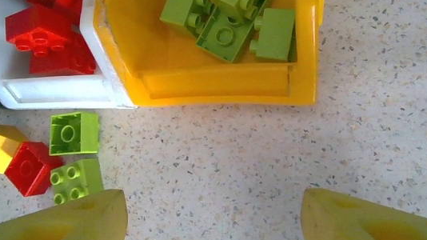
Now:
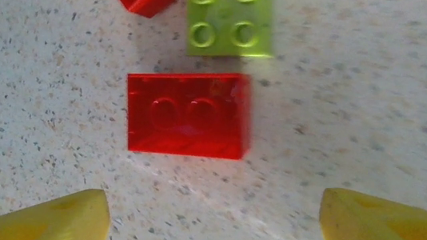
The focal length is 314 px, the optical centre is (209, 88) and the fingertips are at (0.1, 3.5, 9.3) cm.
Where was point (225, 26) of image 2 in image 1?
[68, 192]
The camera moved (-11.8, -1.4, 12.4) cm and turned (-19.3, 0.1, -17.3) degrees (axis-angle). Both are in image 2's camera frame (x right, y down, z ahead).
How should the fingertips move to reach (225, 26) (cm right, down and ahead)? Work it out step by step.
Match in image 1: (68, 192)
Lens distortion: small
With the camera's turn undone = (68, 192) rotated by (19.3, -0.1, 17.3) degrees = (63, 40)
Shift in x = 63 - 225 = -162 px
Pixels from centre = 63 - 209 = -146 px
Depth = (focal length * move right - pixels from centre * move ahead) / shift = (314 * (-11.8) - (-146) * 12.4) / (-162) = (-3705.2 - (-1810.4)) / (-162) = -1894.8 / (-162) = 11.7 cm
Right of the camera = (x - centre x) * depth / focal length = (225 - 209) * 11.7 / 314 = 0.6 cm
Down from the camera = (y - centre y) * depth / focal length = (26 - 88) * 11.7 / 314 = -2.3 cm
From the fingertips = (right, down, depth) - fingertips = (0.6, -2.3, 11.7) - (0.1, 3.5, 9.3) = (0.5, -5.8, 2.4) cm
If I closed now, would that point be between the fingertips? no
